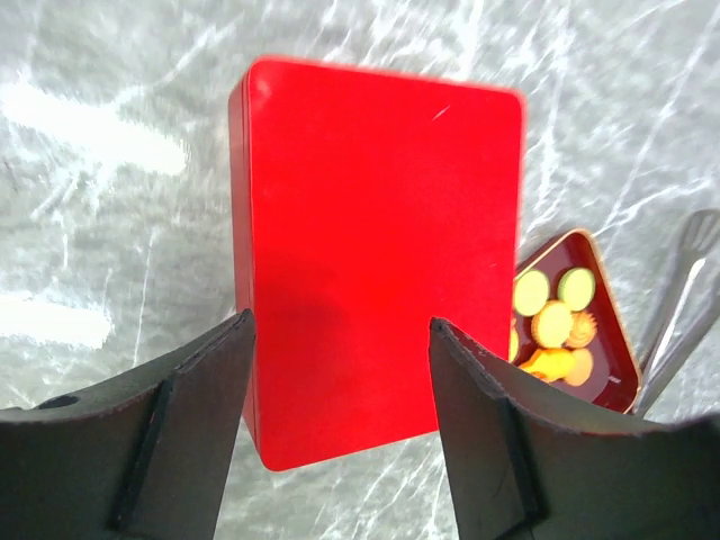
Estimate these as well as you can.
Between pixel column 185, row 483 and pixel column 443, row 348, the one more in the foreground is pixel column 185, row 483.
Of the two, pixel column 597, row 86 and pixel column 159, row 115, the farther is pixel column 597, row 86.
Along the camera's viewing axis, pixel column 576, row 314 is 457 millimetres out.
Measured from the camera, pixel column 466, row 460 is 100 millimetres away.
